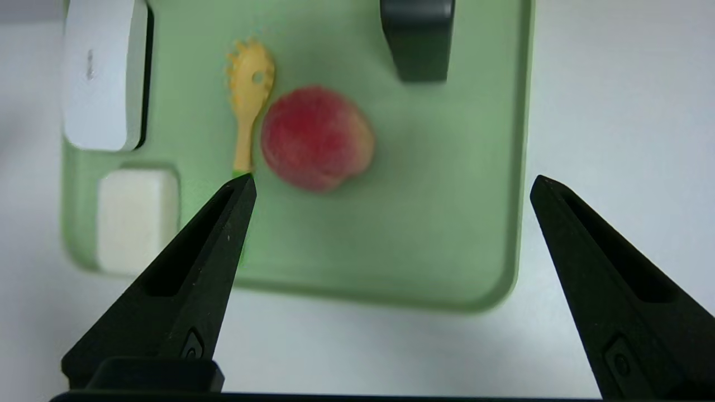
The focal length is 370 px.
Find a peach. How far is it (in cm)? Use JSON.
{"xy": [315, 137], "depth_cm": 21.2}
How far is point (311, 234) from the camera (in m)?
0.288
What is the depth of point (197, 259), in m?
0.087
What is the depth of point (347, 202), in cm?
28.4
